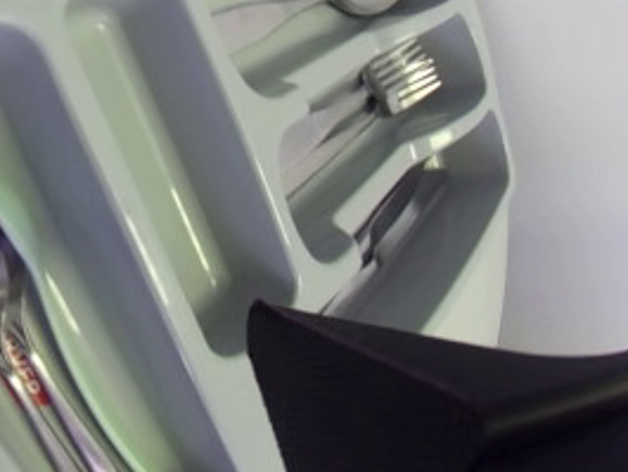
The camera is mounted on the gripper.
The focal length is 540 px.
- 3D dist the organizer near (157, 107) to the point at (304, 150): 9.6 cm
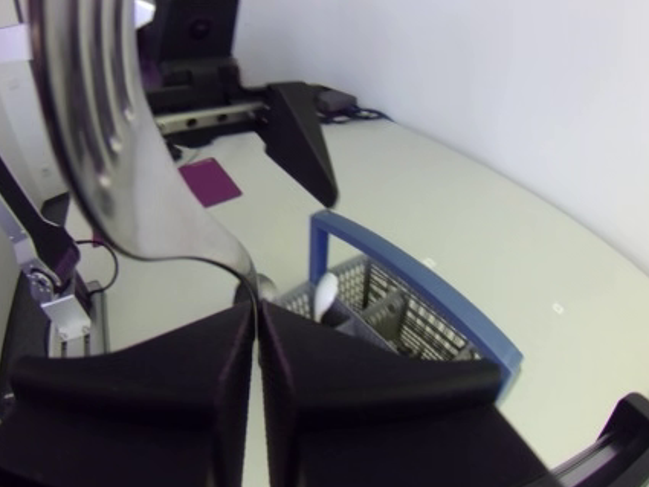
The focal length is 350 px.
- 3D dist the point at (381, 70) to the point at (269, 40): 86.4 cm
